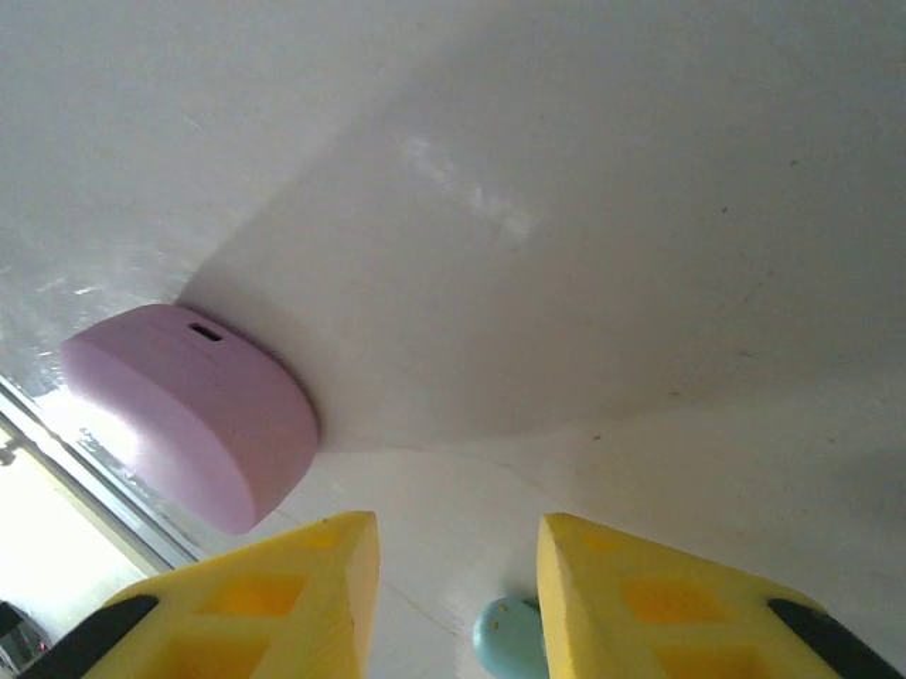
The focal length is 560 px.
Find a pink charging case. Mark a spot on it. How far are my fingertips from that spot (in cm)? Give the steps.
Where the fingertips would meet: at (458, 538), depth ~ 9.4 cm
Pink charging case: at (215, 427), depth ~ 10.3 cm
Ahead = object depth - fingertip depth = 10.3 - 9.4 = 0.9 cm
Right of the fingertips ~ -4.5 cm
Down from the fingertips ~ -1.7 cm
Distance = sqrt(ahead**2 + right**2 + down**2) = sqrt(0.9**2 + (-4.5)**2 + (-1.7)**2) = 4.9 cm
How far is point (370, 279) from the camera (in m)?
0.10
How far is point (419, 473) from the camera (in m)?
0.12
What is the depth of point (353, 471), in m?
0.13
